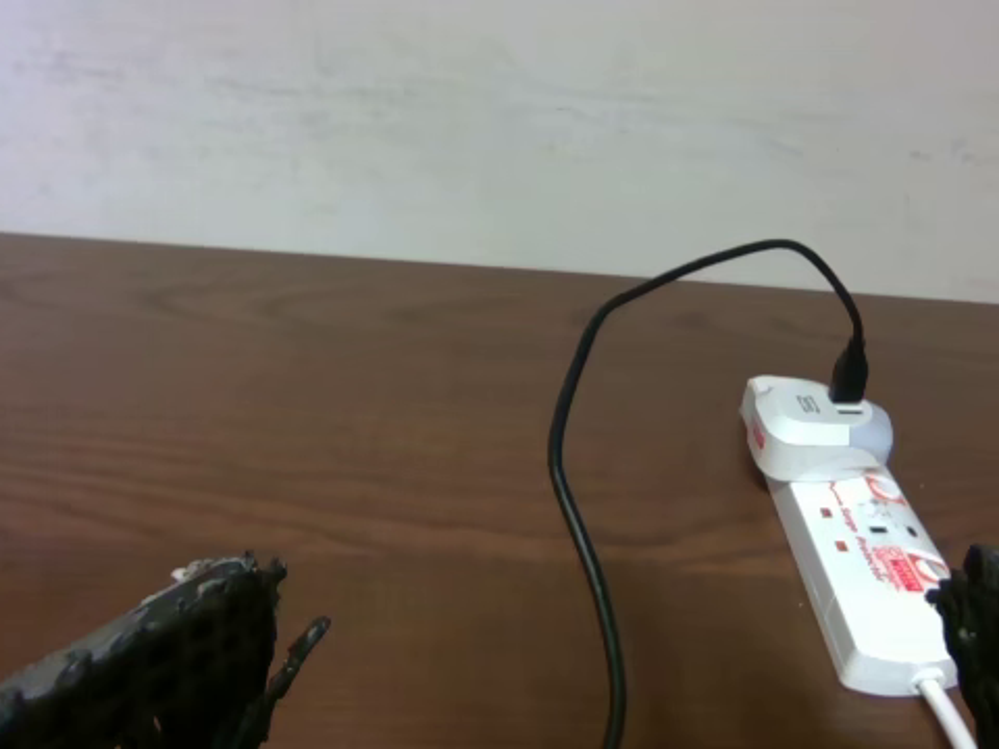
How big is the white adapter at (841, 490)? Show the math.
Actual size ~ 15.7 cm
Opposite edges: (798, 379), (919, 689)
Size in the image = sqrt((919 - 798)**2 + (689 - 379)**2) = 333 px
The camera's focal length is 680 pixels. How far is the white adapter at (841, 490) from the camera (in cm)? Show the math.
Depth = focal length * actual size / size in the image = 680 * 15.7 / 333 = 32.1 cm
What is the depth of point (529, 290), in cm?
58.1
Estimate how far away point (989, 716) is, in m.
0.081
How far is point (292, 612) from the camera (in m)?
0.287
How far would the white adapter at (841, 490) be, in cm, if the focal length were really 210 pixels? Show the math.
Depth = focal length * actual size / size in the image = 210 * 15.7 / 333 = 9.9 cm
